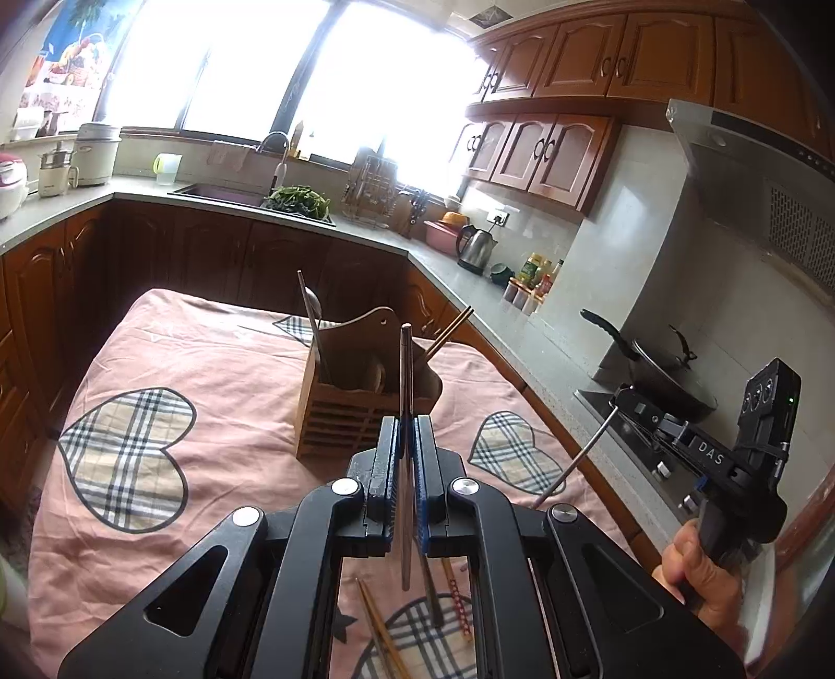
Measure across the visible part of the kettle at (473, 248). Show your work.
Actual span ≈ 19.6 cm
Edge pixels: (456, 240), (490, 256)
Apparent span = √((490 − 456)² + (256 − 240)²) = 38 px
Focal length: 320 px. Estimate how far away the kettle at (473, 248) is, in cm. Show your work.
Depth = focal length × actual span ÷ apparent span = 320 × 19.6 ÷ 38 = 165.1 cm
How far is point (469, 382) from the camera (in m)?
0.679
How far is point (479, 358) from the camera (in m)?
0.787
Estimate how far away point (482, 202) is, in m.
1.898
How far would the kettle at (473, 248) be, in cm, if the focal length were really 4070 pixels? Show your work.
Depth = focal length × actual span ÷ apparent span = 4070 × 19.6 ÷ 38 = 2099.3 cm
